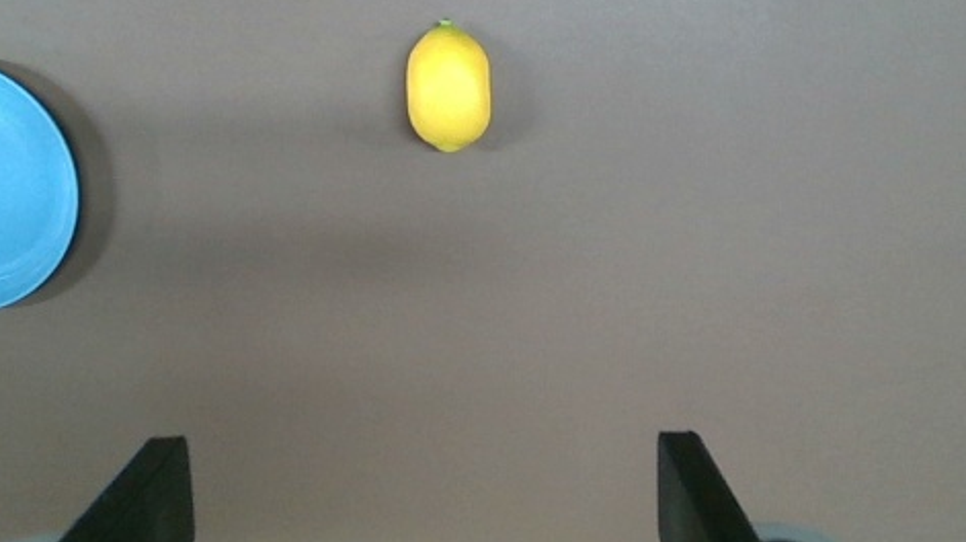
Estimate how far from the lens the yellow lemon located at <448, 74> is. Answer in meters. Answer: 0.543 m
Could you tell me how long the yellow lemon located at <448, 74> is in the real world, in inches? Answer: 3.6 in
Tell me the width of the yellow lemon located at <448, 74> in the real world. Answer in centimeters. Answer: 5.7 cm
